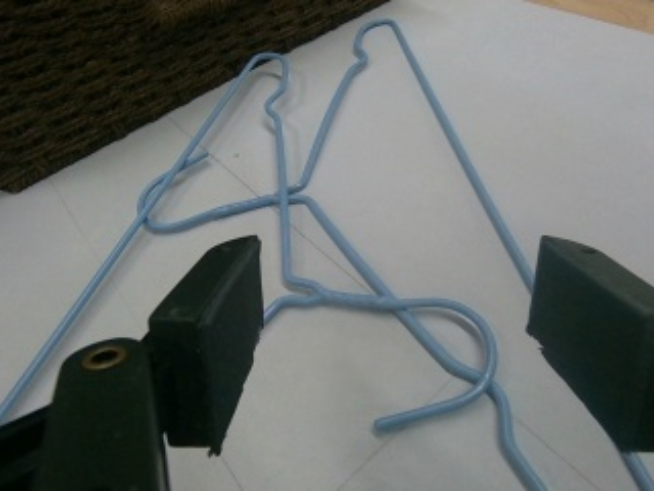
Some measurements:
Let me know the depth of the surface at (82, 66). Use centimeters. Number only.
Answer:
29.5
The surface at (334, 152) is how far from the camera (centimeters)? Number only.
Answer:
28.4
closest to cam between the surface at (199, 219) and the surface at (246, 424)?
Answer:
surface at (246, 424)
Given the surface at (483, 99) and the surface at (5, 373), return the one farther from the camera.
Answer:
surface at (483, 99)
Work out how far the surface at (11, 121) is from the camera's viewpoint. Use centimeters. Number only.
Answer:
28.6
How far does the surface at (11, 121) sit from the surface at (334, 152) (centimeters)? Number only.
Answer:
20.0
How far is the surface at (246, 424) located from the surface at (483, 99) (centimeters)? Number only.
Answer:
24.7
